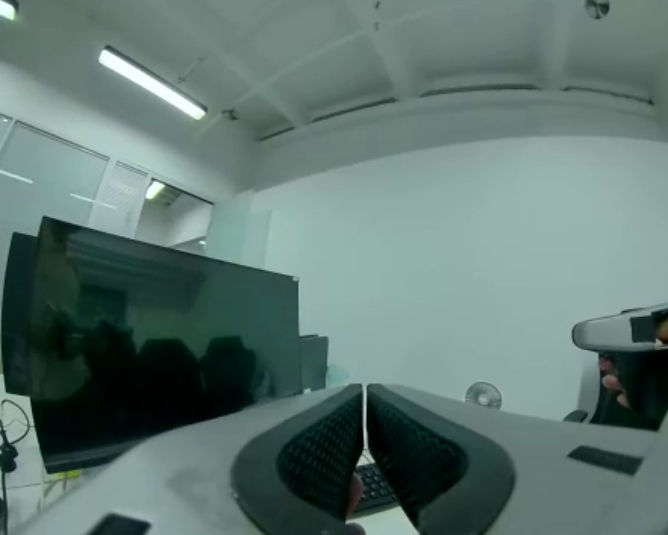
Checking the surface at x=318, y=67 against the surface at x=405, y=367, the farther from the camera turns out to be the surface at x=318, y=67.
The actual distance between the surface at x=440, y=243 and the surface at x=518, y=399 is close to 1.18 m.
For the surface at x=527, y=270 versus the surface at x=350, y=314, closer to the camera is the surface at x=527, y=270.
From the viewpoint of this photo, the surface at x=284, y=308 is 0.63 m away.
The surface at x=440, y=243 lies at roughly 1.52 m from the camera.
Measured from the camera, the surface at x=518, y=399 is 1.03 m away.
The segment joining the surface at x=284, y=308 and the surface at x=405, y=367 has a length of 1.20 m.
